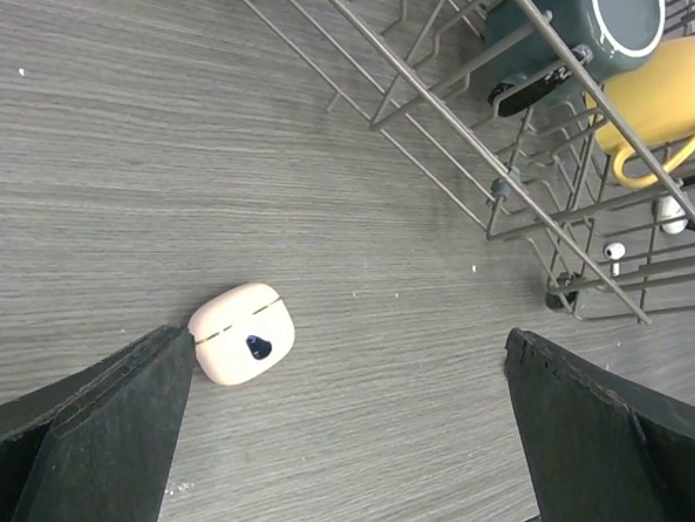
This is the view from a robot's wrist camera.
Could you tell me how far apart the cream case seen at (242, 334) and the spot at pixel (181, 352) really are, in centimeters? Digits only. 12.7
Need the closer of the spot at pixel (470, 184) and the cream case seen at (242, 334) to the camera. cream case seen at (242, 334)
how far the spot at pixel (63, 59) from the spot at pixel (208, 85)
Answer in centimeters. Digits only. 7.3
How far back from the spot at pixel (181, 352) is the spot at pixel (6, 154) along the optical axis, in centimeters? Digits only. 10.5
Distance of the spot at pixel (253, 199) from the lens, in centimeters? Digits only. 31.1
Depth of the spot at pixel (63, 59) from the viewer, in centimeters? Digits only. 26.7
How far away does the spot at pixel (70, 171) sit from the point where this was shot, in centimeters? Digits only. 25.9
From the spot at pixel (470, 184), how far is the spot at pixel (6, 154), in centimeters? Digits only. 30.3
